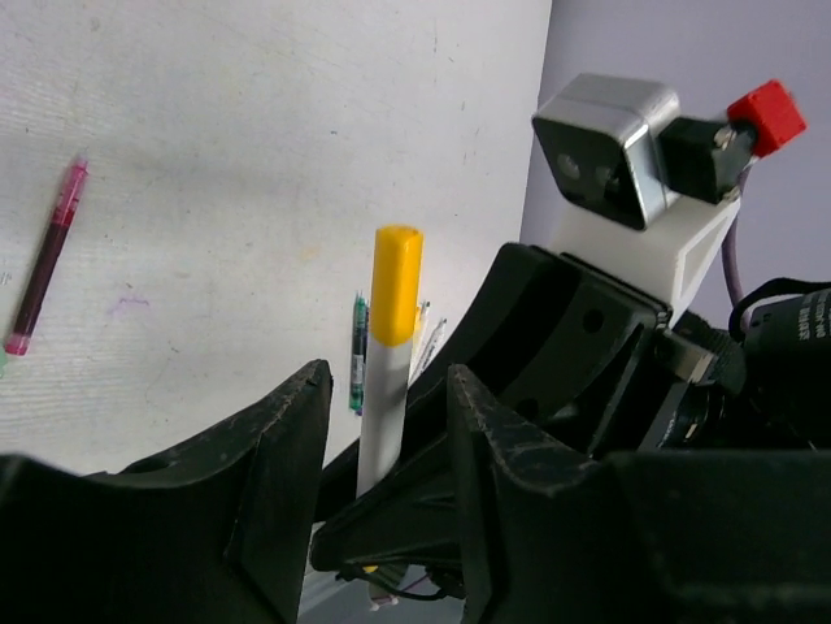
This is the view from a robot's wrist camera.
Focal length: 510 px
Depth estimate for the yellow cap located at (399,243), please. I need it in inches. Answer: 5.0
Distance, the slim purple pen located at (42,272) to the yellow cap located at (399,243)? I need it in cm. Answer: 25.6
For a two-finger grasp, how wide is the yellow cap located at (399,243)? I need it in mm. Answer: 11
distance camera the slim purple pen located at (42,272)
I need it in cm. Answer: 28.3
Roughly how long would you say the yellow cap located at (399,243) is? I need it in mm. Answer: 33
